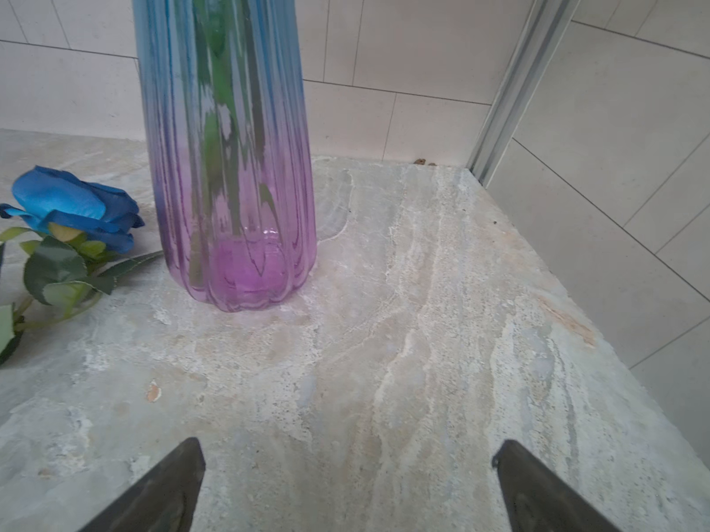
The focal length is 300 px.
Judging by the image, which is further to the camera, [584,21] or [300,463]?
[584,21]

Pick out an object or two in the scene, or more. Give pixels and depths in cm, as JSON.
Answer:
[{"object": "blue-to-purple vase", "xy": [230, 184], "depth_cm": 16.6}]

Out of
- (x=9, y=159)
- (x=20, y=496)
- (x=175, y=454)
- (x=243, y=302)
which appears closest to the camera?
(x=175, y=454)

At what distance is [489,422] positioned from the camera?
0.605ft

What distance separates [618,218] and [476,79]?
23.7 centimetres

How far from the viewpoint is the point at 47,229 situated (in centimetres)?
18.3

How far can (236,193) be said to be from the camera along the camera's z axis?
0.170 m

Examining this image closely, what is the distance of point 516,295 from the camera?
27.3 cm

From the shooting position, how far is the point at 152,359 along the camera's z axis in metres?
0.179

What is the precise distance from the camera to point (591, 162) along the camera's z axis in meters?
0.319

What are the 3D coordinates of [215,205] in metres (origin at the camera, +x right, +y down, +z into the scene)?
(-0.080, -0.032, 0.170)

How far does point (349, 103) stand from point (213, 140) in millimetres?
286

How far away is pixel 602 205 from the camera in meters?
0.308

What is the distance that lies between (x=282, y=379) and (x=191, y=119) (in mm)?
142

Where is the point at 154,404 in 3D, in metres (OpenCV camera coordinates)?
(-0.112, 0.072, 0.162)

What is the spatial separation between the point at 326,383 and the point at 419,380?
0.203 ft

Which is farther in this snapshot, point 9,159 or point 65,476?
point 9,159

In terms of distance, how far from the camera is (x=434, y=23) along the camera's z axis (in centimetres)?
35.9
